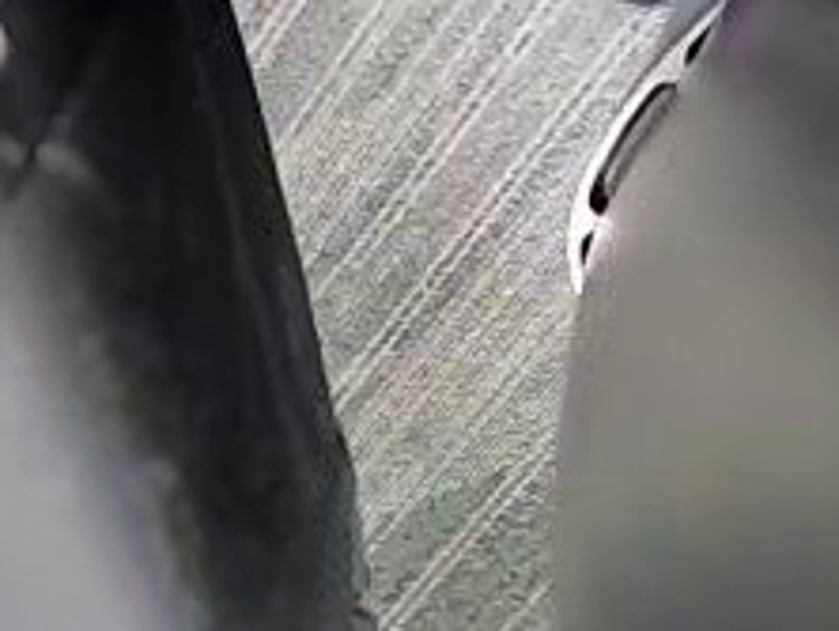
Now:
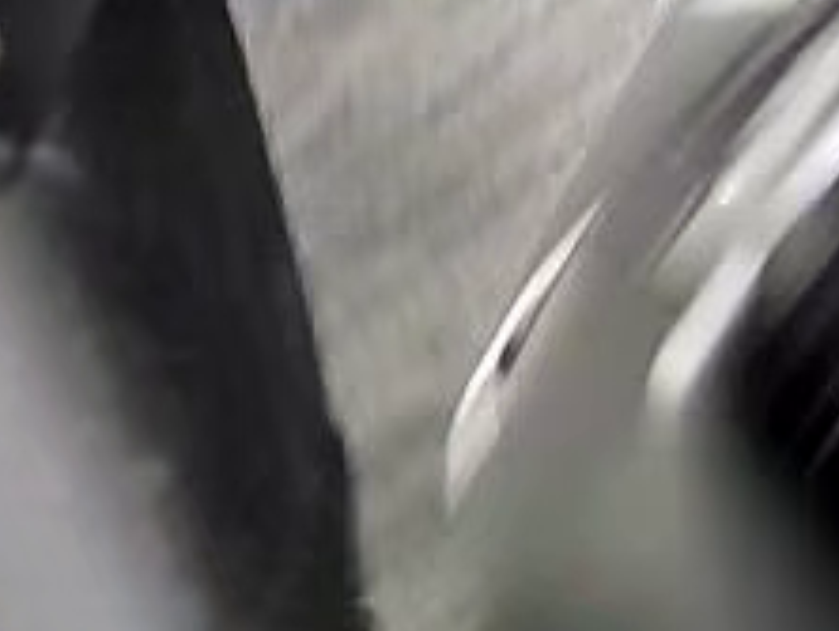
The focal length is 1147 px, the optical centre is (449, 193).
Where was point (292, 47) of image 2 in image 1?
hidden
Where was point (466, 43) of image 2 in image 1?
[397, 130]
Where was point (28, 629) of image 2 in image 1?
on the gripper
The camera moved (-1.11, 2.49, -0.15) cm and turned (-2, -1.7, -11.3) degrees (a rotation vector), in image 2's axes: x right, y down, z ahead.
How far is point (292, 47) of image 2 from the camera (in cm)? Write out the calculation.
Match in image 1: hidden, so can't triangulate
Depth ≈ 70.9 cm
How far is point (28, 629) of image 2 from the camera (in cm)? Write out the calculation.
Match in image 1: it moves with the camera, so can't triangulate
Depth ≈ 5.2 cm
